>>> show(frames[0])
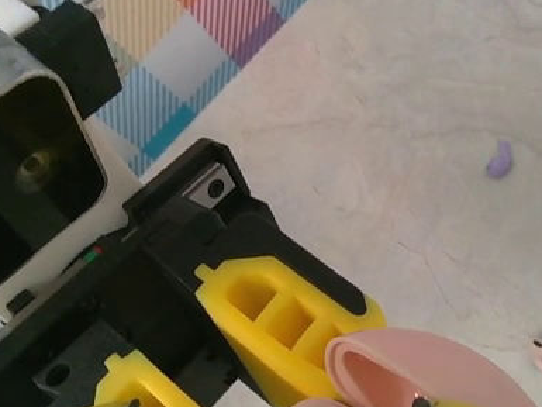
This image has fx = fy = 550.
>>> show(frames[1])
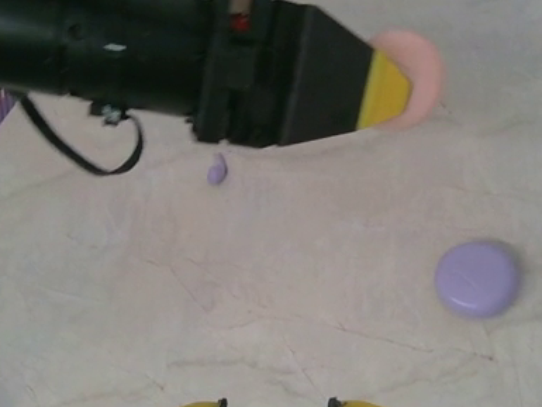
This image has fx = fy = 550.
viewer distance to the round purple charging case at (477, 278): 34.2 cm.
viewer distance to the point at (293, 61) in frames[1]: 22.8 cm.
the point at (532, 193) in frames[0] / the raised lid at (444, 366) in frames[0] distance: 36.1 cm.
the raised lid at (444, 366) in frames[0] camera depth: 9.2 cm.
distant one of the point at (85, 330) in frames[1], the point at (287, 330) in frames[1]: The point at (85, 330) in frames[1].
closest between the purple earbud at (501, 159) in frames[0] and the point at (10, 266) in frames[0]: The point at (10, 266) in frames[0].
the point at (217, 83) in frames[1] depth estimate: 21.7 cm.
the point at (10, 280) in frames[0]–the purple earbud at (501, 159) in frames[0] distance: 38.9 cm.
